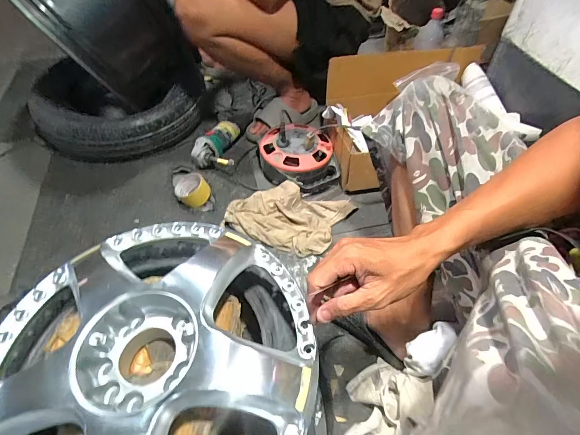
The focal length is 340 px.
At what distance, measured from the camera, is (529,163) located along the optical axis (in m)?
0.370

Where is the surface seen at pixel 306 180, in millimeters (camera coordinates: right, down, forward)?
(47, -104, 940)

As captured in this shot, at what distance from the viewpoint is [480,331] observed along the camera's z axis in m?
0.281

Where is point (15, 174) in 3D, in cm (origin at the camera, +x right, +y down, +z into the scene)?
(-79.5, -12.6, 98.2)

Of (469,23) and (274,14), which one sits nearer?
(274,14)

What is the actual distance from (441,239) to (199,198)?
2.332 ft

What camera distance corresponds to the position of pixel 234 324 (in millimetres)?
507

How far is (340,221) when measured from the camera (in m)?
0.886

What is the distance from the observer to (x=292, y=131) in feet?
3.309

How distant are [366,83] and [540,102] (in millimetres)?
427

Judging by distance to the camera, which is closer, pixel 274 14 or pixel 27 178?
pixel 274 14

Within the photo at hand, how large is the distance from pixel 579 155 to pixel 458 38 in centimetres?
76.9

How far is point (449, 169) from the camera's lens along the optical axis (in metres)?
0.475

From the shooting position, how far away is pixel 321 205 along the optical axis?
902mm

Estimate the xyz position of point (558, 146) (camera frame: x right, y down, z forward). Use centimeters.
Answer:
(28.4, -7.5, 35.8)

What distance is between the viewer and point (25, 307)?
0.497 meters

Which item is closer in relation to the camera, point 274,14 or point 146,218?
point 274,14

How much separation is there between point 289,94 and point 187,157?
395mm

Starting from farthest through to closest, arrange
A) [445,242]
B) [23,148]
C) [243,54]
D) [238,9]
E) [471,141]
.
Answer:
[23,148], [243,54], [238,9], [471,141], [445,242]

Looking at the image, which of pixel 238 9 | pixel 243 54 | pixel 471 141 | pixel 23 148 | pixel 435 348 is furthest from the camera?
pixel 23 148

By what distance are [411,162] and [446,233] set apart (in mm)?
194

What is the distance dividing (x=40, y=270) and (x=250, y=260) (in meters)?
0.607

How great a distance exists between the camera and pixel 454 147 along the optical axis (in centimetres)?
47.2
